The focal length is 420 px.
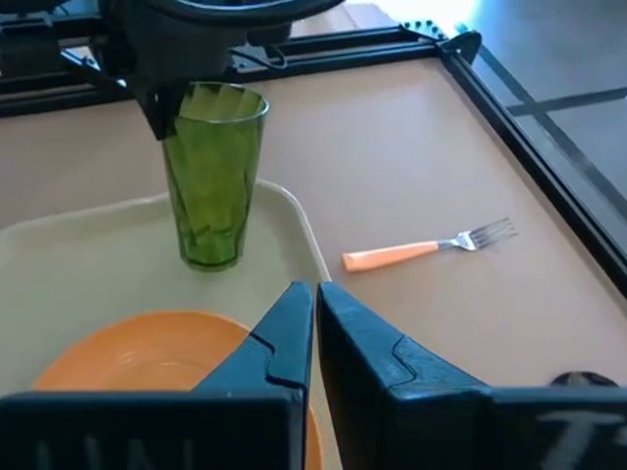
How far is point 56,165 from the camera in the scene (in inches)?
21.46

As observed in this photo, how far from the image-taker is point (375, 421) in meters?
0.06

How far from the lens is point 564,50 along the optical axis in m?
2.67

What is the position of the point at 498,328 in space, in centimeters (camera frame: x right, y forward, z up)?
(19.0, 45.0, -9.7)

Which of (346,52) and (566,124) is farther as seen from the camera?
(566,124)

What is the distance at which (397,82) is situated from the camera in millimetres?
706

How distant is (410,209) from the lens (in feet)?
1.80

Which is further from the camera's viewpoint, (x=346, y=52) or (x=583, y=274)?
(x=346, y=52)

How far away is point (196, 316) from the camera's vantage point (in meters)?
0.39

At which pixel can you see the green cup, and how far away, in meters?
(210,175), 0.345 meters

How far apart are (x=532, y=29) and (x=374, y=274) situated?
296.2cm

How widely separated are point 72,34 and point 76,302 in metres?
0.29

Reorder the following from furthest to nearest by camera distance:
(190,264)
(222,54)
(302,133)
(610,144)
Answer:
(610,144) → (302,133) → (190,264) → (222,54)

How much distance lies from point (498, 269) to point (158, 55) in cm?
42.0

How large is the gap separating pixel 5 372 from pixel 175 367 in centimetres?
16.3

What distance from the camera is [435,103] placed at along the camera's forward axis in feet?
2.23

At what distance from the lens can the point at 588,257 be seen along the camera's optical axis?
0.52 meters

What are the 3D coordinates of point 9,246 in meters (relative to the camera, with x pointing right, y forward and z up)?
(-0.335, 0.440, -0.012)
